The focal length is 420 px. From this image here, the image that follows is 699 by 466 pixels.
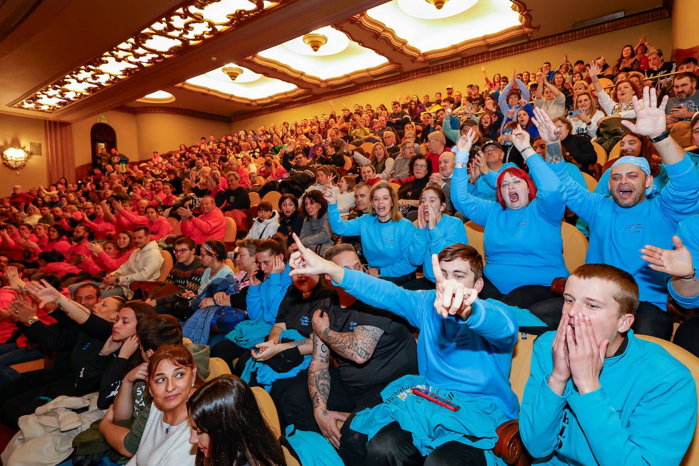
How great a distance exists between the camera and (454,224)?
2.61 metres

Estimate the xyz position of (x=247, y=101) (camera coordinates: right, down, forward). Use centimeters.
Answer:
(-349, -455, 1460)

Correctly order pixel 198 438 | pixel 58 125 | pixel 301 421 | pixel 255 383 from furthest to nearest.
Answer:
pixel 58 125
pixel 255 383
pixel 301 421
pixel 198 438

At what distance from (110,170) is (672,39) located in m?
13.3

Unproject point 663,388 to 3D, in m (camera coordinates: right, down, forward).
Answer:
(0.76, 0.38, 1.00)

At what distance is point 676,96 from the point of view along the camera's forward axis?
3.96 meters

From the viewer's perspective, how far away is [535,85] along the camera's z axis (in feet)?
22.4

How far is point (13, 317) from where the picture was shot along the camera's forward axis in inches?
143

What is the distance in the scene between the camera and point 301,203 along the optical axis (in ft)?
14.8

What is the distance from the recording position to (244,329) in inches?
105

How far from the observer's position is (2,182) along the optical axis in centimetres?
1158

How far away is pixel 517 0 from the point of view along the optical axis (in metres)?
7.45

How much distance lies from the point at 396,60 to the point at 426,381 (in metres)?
10.3

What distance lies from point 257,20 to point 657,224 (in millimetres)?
6149

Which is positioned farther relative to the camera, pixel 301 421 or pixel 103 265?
pixel 103 265

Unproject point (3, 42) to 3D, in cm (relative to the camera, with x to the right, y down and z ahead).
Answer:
(-553, -304, 690)

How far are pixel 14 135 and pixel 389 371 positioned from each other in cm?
1390

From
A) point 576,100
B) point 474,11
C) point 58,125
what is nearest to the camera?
point 576,100

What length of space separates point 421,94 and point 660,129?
1019cm

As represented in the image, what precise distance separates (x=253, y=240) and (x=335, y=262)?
1273 mm

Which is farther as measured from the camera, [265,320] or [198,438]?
[265,320]

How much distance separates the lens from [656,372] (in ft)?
3.35

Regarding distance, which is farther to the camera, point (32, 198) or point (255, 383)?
point (32, 198)
